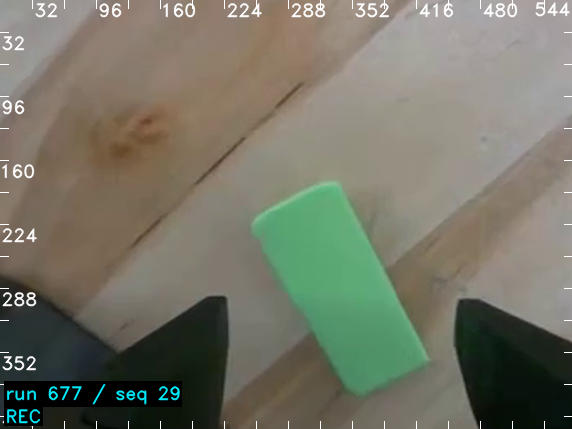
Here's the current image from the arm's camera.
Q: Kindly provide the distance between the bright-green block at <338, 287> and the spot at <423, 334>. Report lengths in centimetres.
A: 3.1 centimetres
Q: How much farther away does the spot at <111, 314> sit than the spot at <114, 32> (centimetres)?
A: 2.1 centimetres
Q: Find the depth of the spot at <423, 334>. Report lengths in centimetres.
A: 14.4 centimetres
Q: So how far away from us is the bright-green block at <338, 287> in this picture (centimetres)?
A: 13.1 centimetres
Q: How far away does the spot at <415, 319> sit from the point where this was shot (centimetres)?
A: 14.2 centimetres
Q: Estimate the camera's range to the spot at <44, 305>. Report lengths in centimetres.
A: 13.2 centimetres
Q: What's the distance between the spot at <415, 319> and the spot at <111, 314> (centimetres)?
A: 7.8 centimetres
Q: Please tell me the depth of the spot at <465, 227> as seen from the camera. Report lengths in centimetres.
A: 13.4 centimetres
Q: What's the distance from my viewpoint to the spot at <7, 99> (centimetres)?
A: 11.8 centimetres
